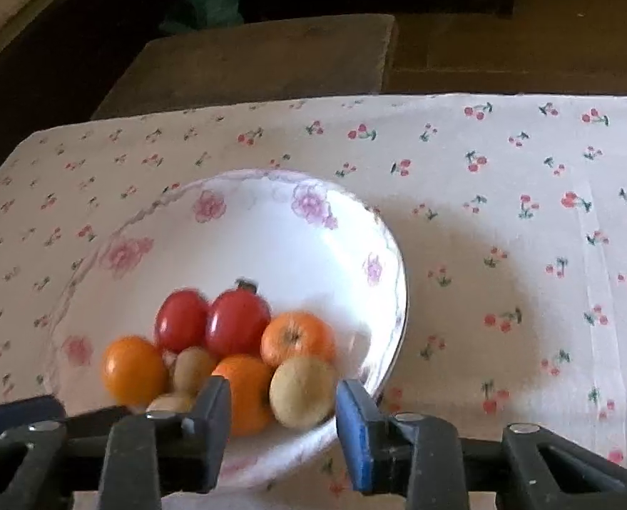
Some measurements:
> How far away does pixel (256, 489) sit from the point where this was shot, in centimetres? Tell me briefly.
From where the picture was taken, pixel (256, 489) is about 22.3 cm away.
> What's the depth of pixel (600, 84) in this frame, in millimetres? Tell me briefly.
From the viewpoint of this photo, pixel (600, 84) is 763 mm away.
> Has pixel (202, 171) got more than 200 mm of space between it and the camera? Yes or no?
yes
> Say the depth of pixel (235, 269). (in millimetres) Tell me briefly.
From the lens, pixel (235, 269) is about 298 mm away.
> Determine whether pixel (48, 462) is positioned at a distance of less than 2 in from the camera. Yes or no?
no
